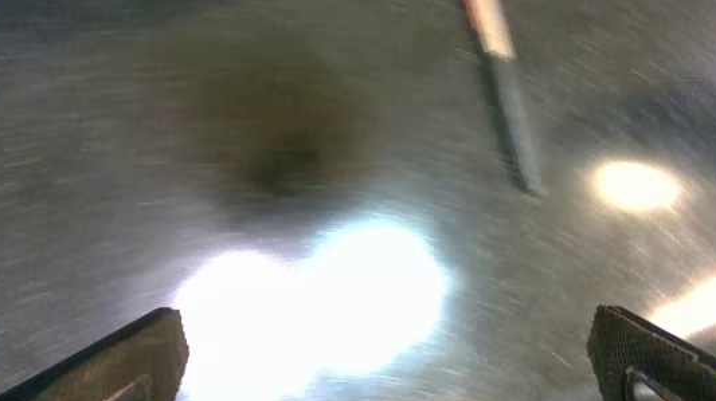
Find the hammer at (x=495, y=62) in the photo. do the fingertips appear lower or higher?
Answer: lower
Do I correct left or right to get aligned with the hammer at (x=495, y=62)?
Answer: right
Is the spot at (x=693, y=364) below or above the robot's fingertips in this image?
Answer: below
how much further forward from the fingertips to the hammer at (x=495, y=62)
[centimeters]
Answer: 17.0
